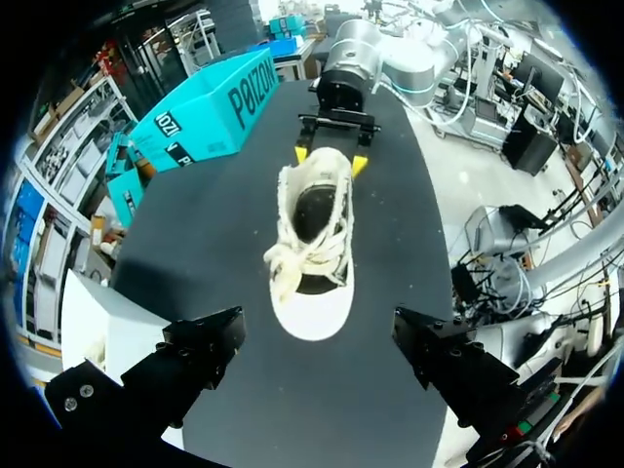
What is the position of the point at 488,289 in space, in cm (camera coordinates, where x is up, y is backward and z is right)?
(-23.3, -74.4, 82.5)

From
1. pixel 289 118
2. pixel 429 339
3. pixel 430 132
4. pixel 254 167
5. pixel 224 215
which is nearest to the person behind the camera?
pixel 429 339

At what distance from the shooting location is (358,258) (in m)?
0.266

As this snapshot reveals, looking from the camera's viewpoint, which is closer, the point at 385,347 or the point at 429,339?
the point at 429,339

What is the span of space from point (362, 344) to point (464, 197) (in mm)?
1382

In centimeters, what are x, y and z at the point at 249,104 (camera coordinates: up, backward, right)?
(32.4, -38.6, -17.1)

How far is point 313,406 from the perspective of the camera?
19.1 cm

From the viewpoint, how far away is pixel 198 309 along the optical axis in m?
0.255

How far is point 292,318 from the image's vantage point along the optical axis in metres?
0.200

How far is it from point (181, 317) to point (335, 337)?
23.4 centimetres

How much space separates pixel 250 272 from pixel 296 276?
112mm

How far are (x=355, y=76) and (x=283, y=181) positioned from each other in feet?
0.627

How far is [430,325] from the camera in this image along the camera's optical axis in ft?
0.258

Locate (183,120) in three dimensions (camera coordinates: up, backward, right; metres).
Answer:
(0.241, -0.286, -0.272)

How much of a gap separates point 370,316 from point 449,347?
180 millimetres

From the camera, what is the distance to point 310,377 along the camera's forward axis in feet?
0.682

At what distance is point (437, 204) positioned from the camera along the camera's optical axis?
11.49 inches

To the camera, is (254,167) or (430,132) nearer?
(254,167)

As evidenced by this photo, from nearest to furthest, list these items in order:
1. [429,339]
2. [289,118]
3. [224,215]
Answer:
[429,339] < [224,215] < [289,118]

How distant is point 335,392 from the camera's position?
0.197m

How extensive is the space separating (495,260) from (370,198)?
825 mm

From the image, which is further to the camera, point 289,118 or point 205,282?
point 289,118

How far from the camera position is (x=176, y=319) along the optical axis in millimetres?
249
